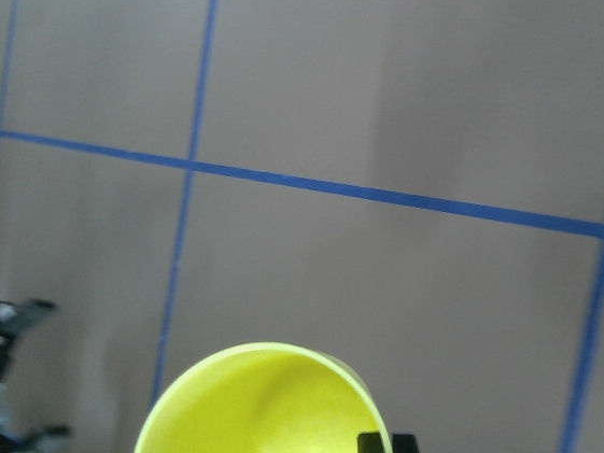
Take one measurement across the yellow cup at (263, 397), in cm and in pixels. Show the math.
True size ≈ 7.4 cm
Edge pixels: (160, 397), (370, 397)
Apparent size = 370 − 160 = 210 px
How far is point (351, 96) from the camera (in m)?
0.422
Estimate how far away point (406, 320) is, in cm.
39.1
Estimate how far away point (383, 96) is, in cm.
40.8
